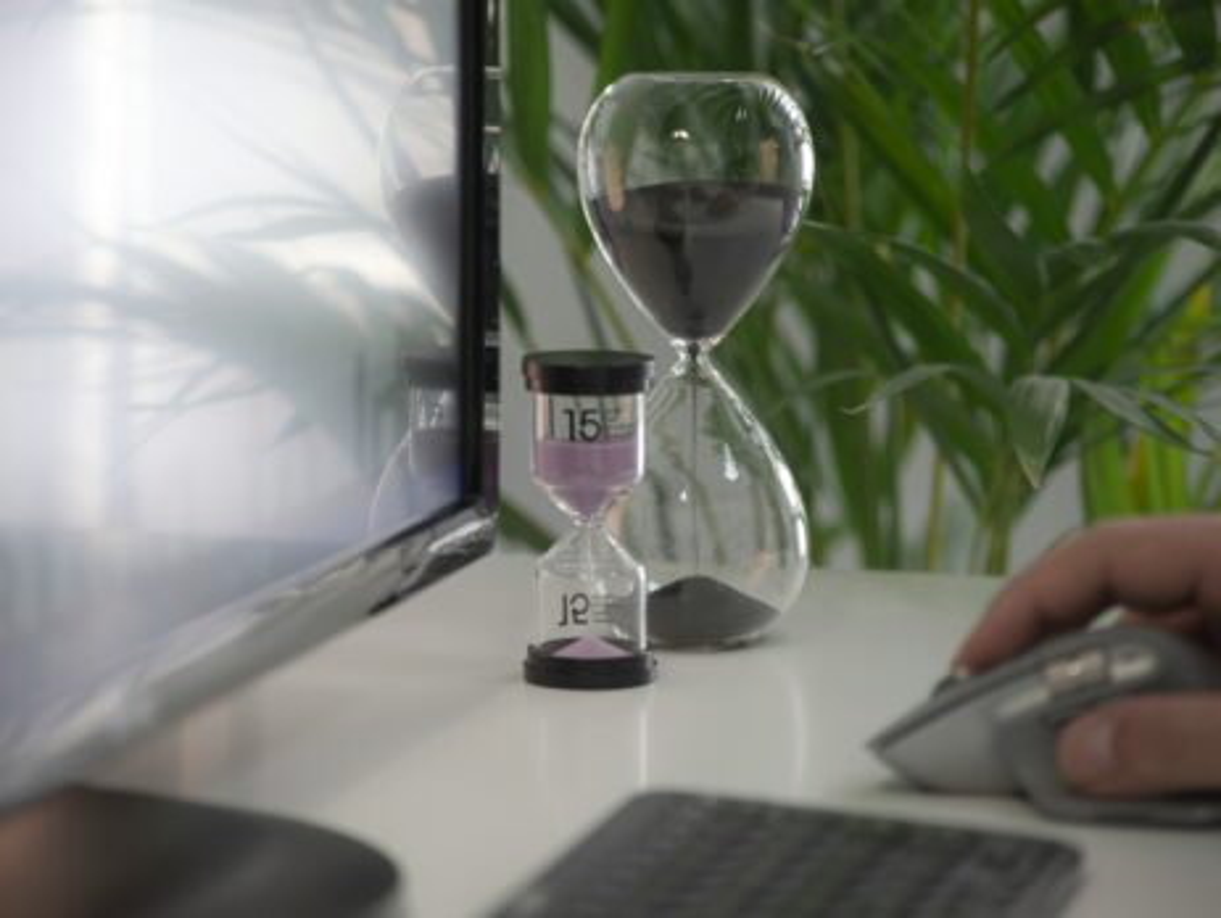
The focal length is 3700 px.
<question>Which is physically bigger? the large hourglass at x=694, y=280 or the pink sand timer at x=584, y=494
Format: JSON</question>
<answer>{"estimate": "large hourglass"}</answer>
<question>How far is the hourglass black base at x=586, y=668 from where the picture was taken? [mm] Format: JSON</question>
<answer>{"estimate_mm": 1071}</answer>
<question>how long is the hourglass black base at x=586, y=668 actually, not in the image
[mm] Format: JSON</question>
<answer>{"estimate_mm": 38}</answer>
